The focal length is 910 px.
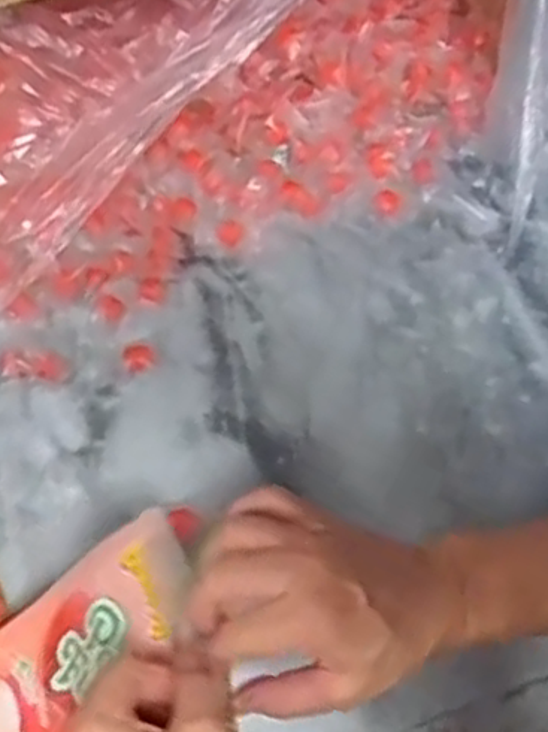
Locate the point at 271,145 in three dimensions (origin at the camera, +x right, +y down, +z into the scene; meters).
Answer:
(-0.002, -0.189, 0.772)

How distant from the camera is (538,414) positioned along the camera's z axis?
2.128 ft

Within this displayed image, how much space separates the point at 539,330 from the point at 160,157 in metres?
0.341

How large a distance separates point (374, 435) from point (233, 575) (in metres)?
0.231

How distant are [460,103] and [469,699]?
488 mm

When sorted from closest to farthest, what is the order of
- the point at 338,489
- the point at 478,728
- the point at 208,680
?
the point at 208,680 → the point at 478,728 → the point at 338,489

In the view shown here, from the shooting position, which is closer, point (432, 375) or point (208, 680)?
point (208, 680)

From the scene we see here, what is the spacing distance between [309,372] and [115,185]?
8.61 inches

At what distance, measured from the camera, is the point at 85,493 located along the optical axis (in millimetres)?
655

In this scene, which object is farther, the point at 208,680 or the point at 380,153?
the point at 380,153

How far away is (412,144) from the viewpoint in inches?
29.97

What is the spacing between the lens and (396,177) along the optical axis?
2.473ft

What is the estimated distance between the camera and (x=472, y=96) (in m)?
0.777

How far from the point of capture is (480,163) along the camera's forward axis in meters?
0.773

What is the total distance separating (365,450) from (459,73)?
346 millimetres

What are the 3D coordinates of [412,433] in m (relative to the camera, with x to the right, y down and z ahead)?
(0.101, 0.048, 0.661)

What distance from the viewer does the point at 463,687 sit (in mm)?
566

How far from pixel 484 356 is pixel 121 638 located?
1.081ft

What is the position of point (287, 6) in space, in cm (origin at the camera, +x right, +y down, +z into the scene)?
(1.1, -28.3, 70.3)

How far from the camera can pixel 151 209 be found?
0.737m

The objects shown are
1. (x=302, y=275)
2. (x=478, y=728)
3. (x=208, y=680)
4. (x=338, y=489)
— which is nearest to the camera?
(x=208, y=680)

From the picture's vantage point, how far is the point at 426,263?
72.6cm

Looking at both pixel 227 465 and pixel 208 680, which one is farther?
pixel 227 465
